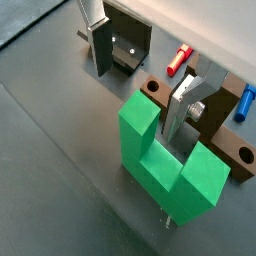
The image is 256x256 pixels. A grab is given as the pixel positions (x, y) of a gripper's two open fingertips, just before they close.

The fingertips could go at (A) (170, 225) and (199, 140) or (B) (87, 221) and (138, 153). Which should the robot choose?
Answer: A

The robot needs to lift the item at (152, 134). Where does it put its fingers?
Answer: [[132, 178], [172, 121]]

